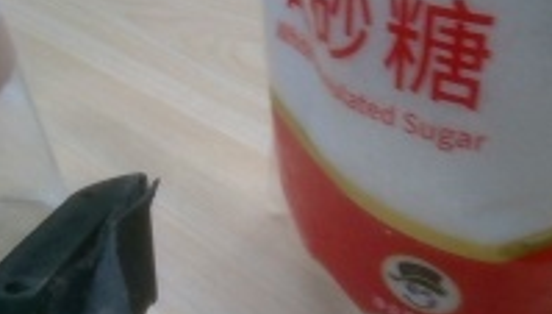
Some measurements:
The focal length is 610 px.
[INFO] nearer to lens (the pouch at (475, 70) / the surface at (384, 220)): pouch at (475, 70)
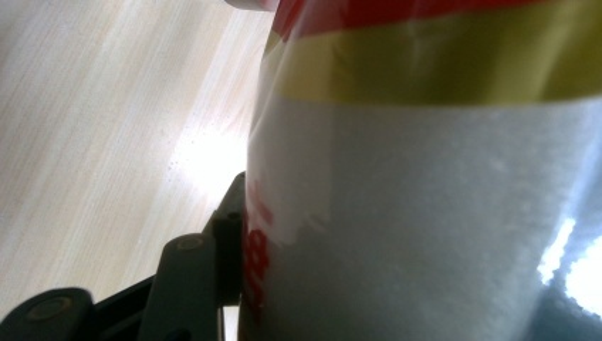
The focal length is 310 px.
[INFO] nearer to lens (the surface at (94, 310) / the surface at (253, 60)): surface at (94, 310)
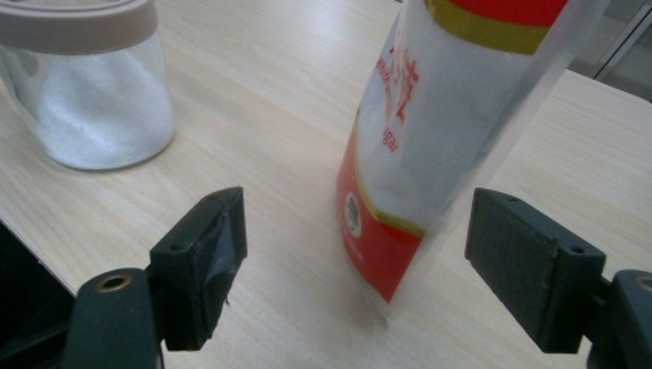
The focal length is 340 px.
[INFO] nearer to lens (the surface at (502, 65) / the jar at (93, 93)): surface at (502, 65)
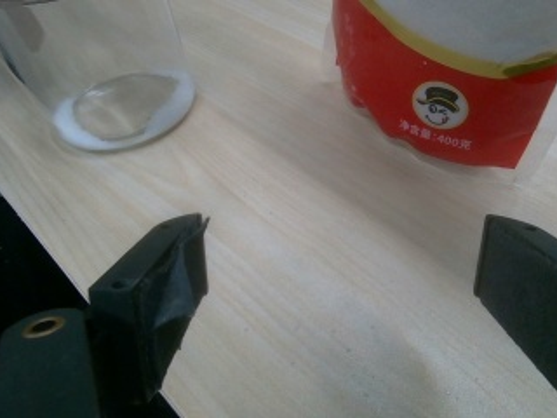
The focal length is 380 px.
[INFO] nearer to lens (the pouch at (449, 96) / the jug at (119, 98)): pouch
